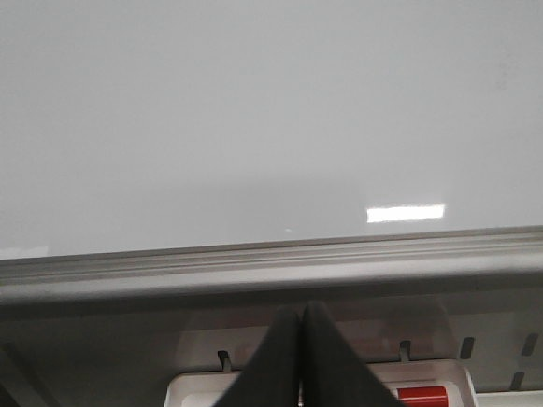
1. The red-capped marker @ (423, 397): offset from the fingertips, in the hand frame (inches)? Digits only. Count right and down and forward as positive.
3.2, 5.9, 5.6
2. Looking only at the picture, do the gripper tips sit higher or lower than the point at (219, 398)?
higher
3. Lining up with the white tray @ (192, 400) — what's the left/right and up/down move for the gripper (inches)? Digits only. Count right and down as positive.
-2.9, 6.3
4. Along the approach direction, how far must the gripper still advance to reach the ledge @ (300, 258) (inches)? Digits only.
3.2
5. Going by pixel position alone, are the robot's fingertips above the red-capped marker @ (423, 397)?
yes
